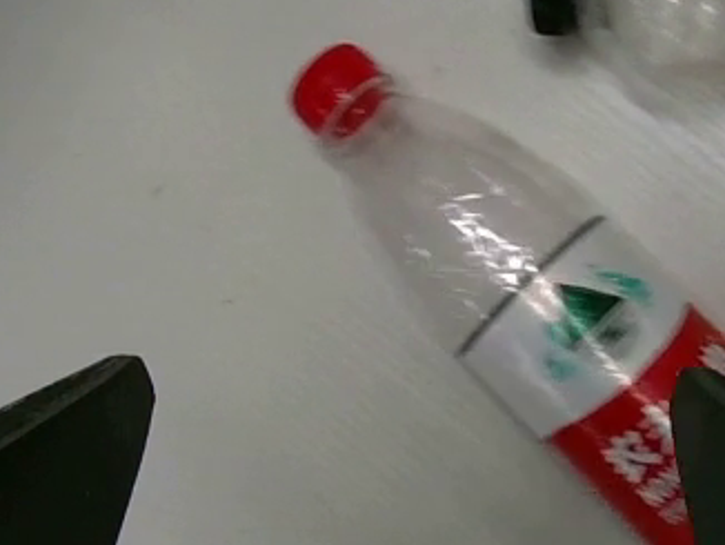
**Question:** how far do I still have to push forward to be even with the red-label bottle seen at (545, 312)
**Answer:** Roughly 7.4cm

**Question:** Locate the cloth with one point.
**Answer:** Not visible

